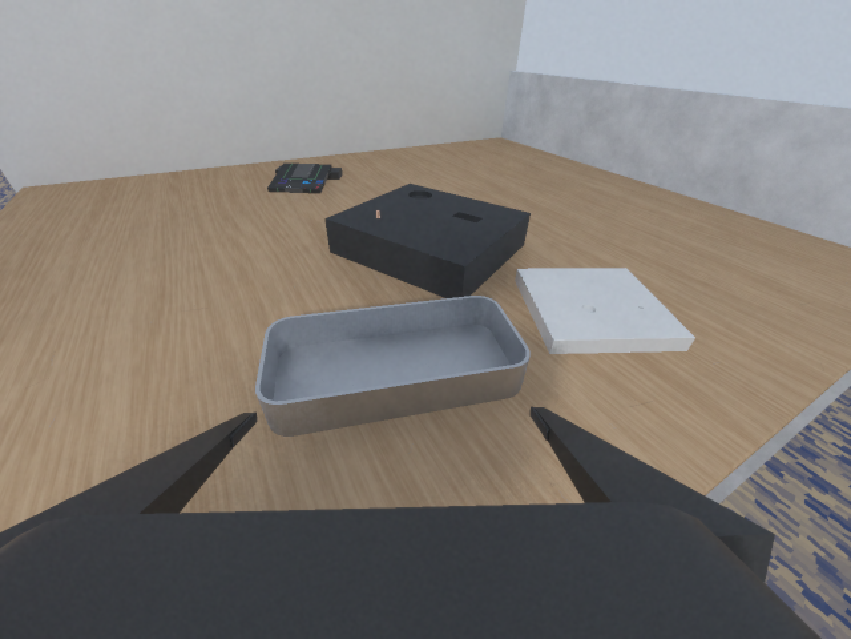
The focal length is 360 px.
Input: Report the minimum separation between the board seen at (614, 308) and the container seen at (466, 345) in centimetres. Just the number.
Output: 4.0
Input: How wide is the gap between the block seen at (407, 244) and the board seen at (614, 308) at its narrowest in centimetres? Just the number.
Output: 2.8
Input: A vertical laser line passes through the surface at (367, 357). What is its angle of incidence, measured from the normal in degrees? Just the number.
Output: 0
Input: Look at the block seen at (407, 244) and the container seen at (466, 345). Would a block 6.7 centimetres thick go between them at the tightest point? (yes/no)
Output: No
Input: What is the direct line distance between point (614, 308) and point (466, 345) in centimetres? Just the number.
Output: 15.8
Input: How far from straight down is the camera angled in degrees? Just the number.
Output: 52
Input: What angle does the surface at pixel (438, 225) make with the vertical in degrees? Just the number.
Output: 90
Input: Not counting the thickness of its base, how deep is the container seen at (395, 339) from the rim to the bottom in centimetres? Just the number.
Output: 3.2
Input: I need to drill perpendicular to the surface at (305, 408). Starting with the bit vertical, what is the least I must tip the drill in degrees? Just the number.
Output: 89
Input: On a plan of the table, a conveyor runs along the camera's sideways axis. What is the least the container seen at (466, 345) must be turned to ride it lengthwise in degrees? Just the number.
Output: 13
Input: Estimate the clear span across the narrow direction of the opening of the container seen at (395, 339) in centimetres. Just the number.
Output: 9.0
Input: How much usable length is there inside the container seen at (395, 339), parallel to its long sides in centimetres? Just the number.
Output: 19.5
